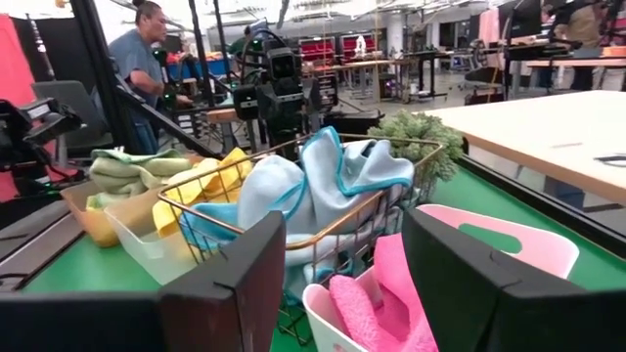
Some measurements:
Q1. What lateral and vertical jog brings the TCP onto the line toward the white basket at (161, 254)? Reply in plain English.
A1. Move the gripper 18.2 cm to the left and 15.5 cm down.

Q2. Pick whichever of the yellow towel at (188, 194) and the light blue towel at (316, 191) is closer to the fingertips. Reply in plain English.
A2. Nearer: the light blue towel

Q3. How far to go forward till I'm level with the white basket at (161, 254)? Reply in plain English.
A3. Roughly 21.0 cm ahead of the tips.

